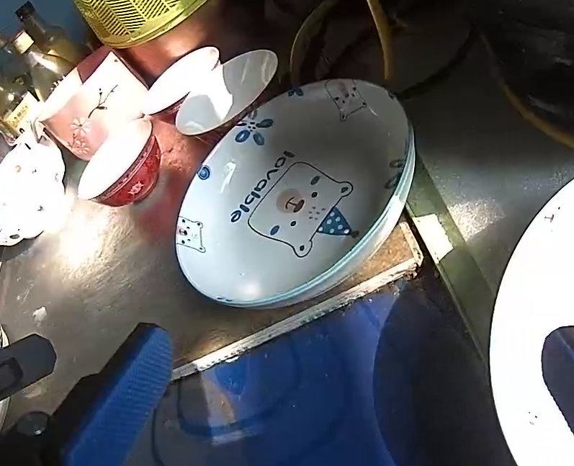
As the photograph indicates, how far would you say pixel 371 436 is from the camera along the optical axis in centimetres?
21.6

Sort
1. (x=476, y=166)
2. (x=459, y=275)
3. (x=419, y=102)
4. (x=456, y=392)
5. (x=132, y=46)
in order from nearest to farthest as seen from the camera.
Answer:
(x=456, y=392) < (x=459, y=275) < (x=476, y=166) < (x=419, y=102) < (x=132, y=46)

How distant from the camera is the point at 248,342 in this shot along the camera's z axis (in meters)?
0.286

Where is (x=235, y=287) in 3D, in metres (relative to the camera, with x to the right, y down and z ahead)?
(-0.034, 0.036, 0.291)

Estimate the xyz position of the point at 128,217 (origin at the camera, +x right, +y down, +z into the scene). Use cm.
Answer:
(-17.2, -1.5, 45.6)

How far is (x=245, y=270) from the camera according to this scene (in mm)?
304

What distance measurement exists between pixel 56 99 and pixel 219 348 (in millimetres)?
499

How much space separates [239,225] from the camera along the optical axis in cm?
33.4

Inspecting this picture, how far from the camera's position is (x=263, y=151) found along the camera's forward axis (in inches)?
14.16

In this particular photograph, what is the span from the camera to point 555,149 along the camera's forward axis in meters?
0.223

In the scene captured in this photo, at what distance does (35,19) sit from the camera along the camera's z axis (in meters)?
0.575

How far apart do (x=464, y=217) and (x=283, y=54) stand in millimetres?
330

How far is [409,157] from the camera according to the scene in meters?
0.236

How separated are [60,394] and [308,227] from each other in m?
0.287

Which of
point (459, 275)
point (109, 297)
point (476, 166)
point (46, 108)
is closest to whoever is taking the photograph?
point (459, 275)

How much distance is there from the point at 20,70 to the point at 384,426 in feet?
2.386

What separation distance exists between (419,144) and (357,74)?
0.384 ft

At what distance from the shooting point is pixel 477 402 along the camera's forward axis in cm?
19.6

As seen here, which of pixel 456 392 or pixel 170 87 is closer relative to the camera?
pixel 456 392

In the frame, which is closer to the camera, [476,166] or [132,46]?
[476,166]

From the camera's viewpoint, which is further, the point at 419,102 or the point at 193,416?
the point at 419,102

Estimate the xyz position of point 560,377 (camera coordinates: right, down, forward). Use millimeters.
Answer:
(65, 36, 88)

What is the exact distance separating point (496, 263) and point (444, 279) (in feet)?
0.099
